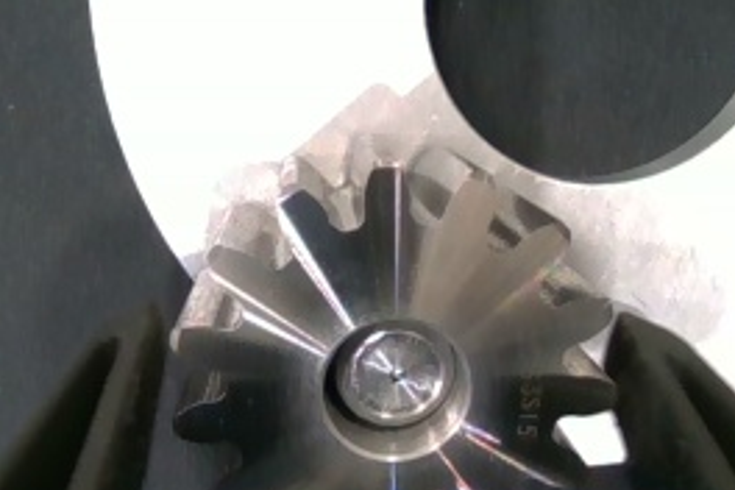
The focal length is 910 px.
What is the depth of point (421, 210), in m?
0.107
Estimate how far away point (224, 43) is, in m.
0.119
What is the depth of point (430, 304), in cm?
10.4
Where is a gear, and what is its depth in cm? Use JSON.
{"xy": [393, 318], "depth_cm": 10.4}
